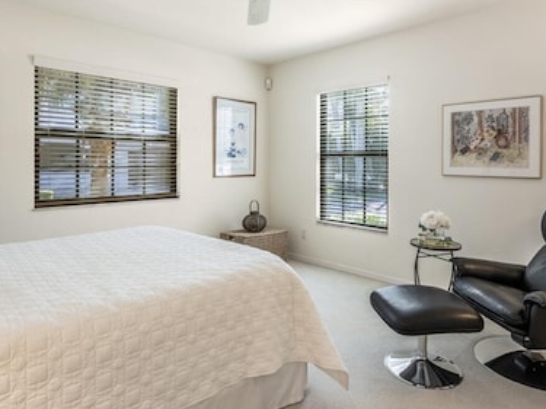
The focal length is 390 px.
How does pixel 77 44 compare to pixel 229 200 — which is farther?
pixel 229 200

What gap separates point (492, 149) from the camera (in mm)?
3320

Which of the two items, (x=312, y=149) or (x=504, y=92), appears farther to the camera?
(x=312, y=149)

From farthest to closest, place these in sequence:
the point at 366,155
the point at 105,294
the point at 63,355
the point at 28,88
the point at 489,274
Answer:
the point at 366,155, the point at 28,88, the point at 489,274, the point at 105,294, the point at 63,355

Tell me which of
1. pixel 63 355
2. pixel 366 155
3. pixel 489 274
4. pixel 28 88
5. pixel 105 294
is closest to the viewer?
pixel 63 355

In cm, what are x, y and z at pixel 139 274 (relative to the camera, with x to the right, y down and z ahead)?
(-64, 33, 191)

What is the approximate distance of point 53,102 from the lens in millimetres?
3527

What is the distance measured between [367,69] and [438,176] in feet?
4.64

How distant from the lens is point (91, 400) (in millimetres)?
1412

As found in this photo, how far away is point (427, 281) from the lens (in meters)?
3.87

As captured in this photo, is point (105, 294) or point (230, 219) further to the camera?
point (230, 219)

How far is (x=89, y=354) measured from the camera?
1.40 metres

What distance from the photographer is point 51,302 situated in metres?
1.55

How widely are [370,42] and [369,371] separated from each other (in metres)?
3.27

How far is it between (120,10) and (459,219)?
361 centimetres

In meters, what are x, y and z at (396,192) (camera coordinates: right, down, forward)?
(1.30, -0.13, 4.05)

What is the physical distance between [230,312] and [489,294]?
1.68 meters

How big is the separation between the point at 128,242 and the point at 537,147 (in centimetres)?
318

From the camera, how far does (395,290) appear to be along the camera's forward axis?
2505 millimetres

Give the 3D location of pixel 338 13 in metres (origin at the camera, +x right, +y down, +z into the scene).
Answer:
(0.59, -1.71, 3.35)

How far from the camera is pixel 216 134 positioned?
188 inches

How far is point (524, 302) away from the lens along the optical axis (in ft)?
7.07

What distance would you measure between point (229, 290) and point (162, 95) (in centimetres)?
311
